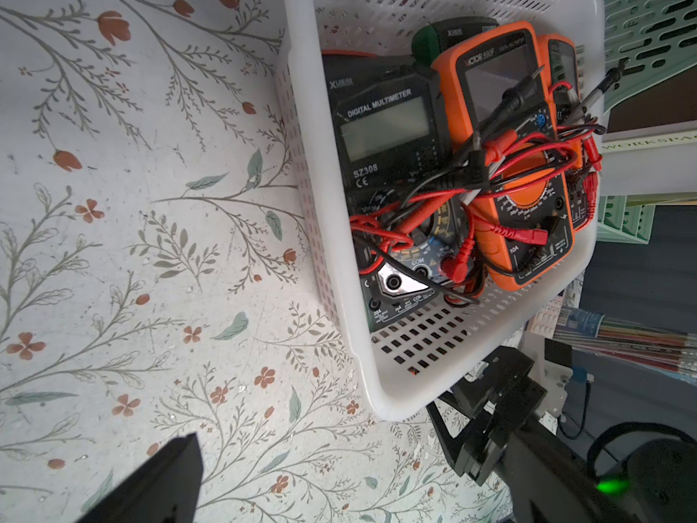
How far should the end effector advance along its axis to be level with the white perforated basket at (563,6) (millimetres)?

283 mm

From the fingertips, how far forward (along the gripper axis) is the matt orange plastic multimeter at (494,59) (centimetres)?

19.6 cm

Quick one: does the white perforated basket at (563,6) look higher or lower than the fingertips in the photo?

higher

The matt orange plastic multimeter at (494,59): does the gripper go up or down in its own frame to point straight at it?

up

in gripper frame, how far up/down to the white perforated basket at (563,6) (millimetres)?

147 mm up

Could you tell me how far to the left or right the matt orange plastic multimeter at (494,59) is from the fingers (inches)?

3.9 in right

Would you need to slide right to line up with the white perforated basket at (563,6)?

yes

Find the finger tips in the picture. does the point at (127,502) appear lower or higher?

lower

